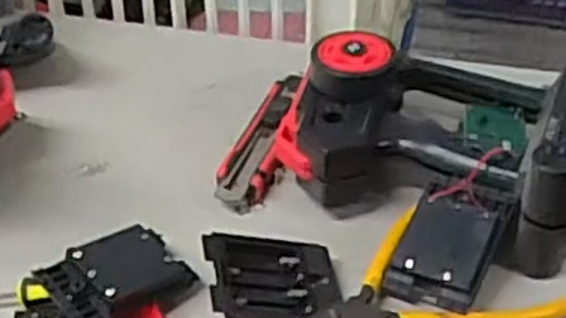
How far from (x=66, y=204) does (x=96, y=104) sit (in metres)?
0.118

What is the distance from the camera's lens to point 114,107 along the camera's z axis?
68.3cm

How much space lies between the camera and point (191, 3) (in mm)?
798

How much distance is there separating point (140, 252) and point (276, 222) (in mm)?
100

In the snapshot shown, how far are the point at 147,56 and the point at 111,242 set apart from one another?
259 millimetres

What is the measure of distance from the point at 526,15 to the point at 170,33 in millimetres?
1541

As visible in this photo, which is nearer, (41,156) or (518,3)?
(41,156)

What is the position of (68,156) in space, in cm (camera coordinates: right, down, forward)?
(-15.7, -0.2, 63.6)

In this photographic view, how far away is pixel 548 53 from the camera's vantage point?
216.6 centimetres

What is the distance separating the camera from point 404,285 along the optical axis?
514 millimetres

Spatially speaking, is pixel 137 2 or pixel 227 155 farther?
pixel 137 2

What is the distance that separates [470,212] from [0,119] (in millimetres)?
308

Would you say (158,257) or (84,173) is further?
(84,173)

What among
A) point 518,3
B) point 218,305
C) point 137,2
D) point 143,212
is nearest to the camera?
point 218,305

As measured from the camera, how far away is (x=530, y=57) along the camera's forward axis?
2.177 m

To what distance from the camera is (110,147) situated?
0.641 metres

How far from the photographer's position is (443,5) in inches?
84.49

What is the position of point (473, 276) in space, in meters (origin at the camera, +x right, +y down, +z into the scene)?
(0.107, 0.066, 0.499)

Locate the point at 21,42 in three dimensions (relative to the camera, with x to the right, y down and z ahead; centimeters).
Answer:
(-19.8, -8.8, 65.7)

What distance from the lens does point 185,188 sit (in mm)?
598

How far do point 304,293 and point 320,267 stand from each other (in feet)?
0.074

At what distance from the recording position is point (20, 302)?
1.672 feet

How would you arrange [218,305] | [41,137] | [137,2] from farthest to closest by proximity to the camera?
[137,2] > [41,137] > [218,305]
